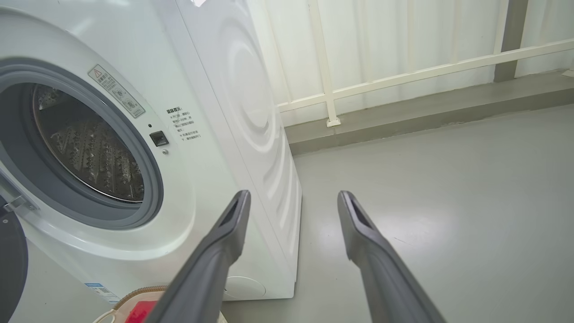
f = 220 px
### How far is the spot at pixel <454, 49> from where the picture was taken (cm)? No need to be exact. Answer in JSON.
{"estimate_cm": 101}

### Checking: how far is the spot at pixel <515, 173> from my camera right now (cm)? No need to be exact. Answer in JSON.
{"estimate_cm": 67}

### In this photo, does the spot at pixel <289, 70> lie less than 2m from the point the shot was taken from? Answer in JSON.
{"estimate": true}

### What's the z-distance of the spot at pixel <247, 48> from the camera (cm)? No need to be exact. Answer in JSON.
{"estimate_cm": 50}

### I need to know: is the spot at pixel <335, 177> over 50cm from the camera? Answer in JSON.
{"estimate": true}

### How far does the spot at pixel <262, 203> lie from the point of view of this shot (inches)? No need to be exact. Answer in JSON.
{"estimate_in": 17}

